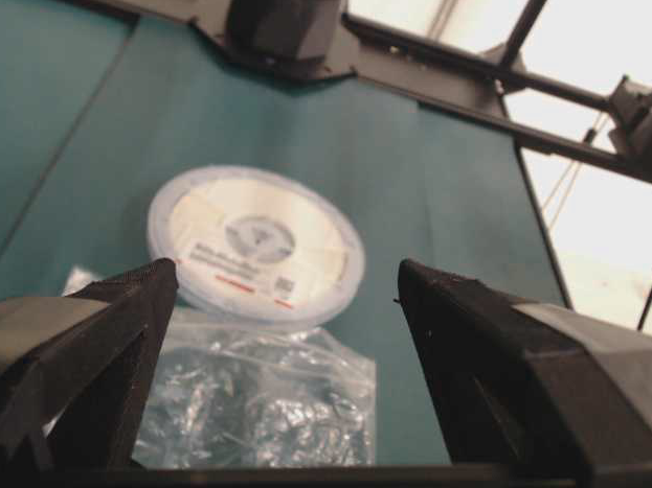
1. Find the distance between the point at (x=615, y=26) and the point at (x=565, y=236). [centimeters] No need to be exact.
35 centimeters
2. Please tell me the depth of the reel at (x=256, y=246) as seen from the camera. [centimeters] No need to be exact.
46 centimeters
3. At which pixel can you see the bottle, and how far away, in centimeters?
I don't see a bottle.
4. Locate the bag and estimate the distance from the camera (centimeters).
(x=263, y=397), 38 centimeters
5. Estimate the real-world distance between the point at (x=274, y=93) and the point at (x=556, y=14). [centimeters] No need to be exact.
66 centimeters
